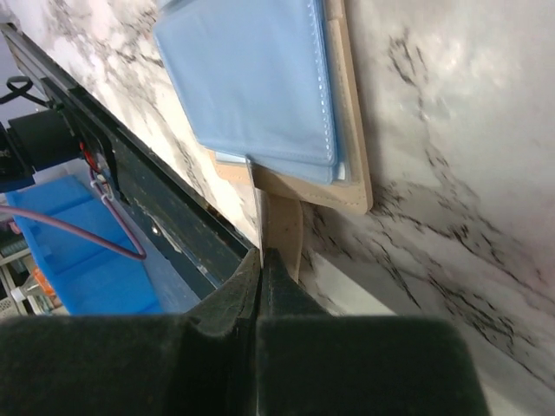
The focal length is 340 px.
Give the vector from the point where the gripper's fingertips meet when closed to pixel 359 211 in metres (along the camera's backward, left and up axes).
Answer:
(0.037, -0.032, 0.019)

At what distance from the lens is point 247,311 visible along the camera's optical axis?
0.261 ft

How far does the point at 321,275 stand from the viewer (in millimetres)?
160

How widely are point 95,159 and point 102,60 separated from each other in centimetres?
17.0

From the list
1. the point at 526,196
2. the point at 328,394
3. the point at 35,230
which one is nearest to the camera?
the point at 328,394

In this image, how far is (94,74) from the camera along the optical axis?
28.5 centimetres

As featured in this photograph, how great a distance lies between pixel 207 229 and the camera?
25.0cm

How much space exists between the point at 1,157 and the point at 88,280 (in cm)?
19.1

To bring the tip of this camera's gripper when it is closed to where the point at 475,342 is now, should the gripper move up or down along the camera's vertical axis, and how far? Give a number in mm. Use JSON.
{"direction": "down", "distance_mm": 23}

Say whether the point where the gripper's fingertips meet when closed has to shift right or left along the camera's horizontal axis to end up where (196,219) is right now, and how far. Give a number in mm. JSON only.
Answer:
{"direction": "left", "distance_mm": 57}

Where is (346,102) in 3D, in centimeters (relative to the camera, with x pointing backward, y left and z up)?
(-9.5, -1.9, 3.0)

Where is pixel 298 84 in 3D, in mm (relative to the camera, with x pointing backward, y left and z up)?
(-99, -6, 36)

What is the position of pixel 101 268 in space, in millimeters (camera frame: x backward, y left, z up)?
(-469, 248, -81)

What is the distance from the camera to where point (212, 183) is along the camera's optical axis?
204mm

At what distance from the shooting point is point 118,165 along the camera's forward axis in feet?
1.183

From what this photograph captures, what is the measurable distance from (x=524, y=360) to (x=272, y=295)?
77 mm

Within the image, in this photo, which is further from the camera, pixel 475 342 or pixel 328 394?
pixel 475 342

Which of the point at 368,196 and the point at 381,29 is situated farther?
the point at 368,196

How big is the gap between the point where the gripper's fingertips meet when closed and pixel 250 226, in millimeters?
46

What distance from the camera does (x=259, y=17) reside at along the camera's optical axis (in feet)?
0.317

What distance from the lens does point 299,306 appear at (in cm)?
8.2

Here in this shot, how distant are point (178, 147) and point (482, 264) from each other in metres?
0.183

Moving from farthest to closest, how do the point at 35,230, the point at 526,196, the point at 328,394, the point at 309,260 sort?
1. the point at 35,230
2. the point at 309,260
3. the point at 526,196
4. the point at 328,394

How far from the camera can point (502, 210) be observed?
0.084 metres

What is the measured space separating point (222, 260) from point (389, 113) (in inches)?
7.42

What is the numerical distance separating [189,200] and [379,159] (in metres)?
0.192
